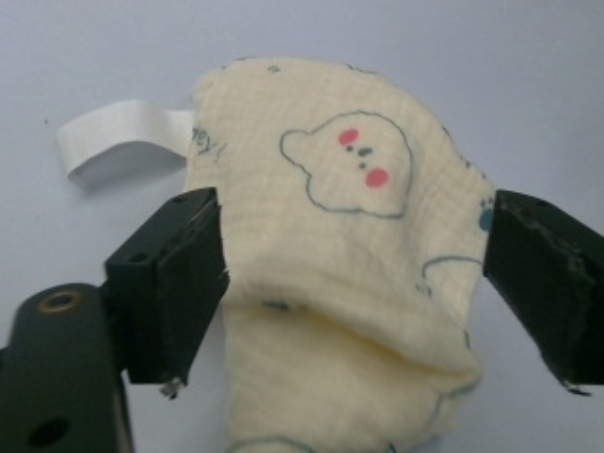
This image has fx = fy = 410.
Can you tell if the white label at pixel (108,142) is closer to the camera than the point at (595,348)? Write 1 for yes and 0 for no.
0
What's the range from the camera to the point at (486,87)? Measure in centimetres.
23.0cm
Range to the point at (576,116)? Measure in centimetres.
22.3cm
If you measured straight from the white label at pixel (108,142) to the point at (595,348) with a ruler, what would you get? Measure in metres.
0.220m
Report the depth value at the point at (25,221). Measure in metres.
0.199m
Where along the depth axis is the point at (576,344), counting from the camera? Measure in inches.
2.8in
